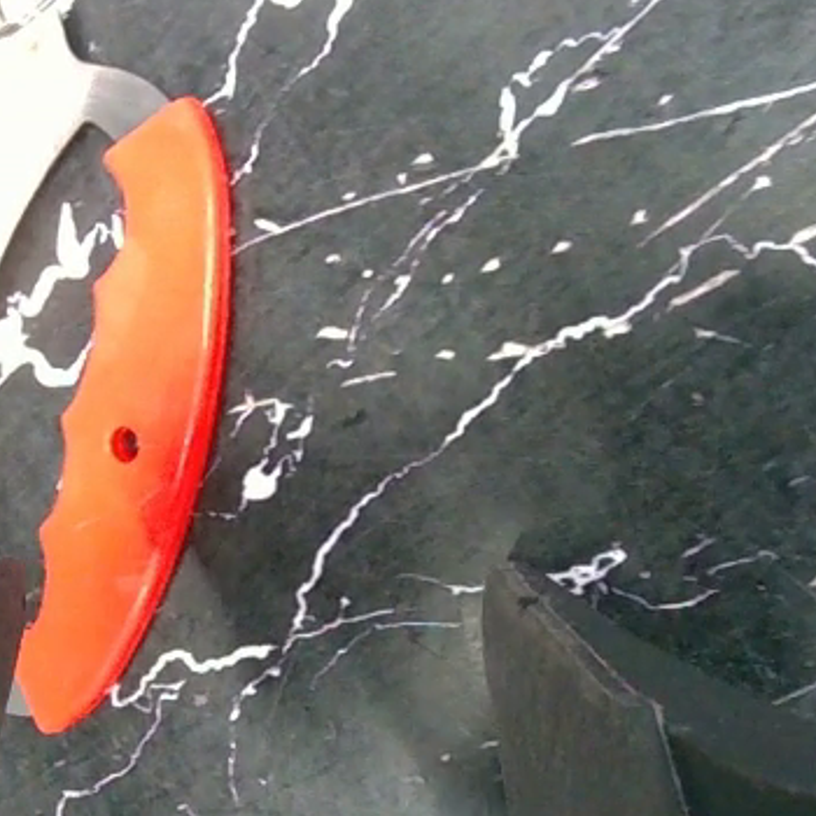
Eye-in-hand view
Let me know the depth of the red grip at (141, 416).
~0.178 m

Tell me how long the red grip at (141, 416) is, end to end.
~0.112 m

